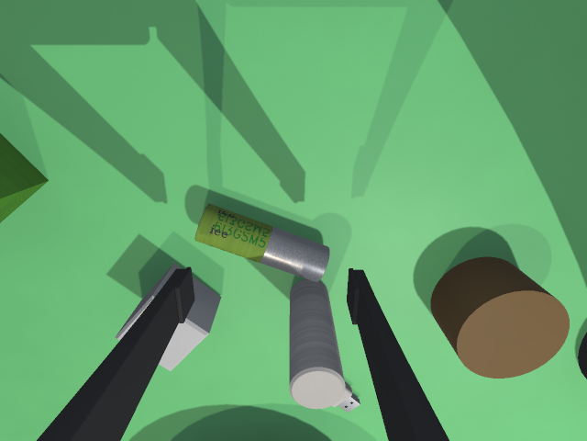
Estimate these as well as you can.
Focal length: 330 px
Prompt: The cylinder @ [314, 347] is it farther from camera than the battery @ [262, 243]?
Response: no

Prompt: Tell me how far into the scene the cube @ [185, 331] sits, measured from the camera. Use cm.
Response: 17.0

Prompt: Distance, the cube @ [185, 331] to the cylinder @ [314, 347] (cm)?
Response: 7.0

